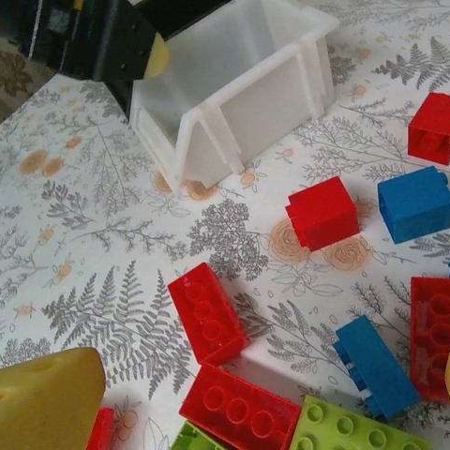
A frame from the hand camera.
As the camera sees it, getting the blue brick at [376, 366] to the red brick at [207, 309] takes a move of 4 inches left, 1 inch up and 2 inches forward.
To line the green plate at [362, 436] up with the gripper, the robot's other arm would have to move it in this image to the left.
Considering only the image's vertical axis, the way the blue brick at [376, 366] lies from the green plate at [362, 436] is up.
